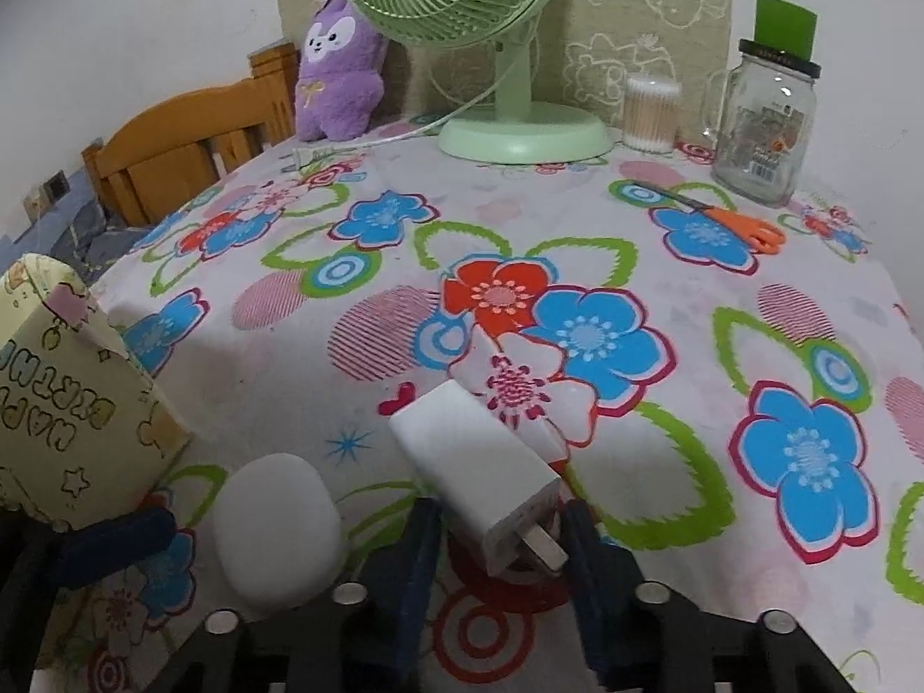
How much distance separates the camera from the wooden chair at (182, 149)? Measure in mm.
565 mm

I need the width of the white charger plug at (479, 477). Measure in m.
0.026 m

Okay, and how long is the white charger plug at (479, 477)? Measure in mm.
62 mm

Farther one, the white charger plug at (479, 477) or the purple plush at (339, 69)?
the purple plush

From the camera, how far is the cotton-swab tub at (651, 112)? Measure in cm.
32.0 cm

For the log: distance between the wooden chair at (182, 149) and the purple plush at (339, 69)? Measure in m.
0.509 m

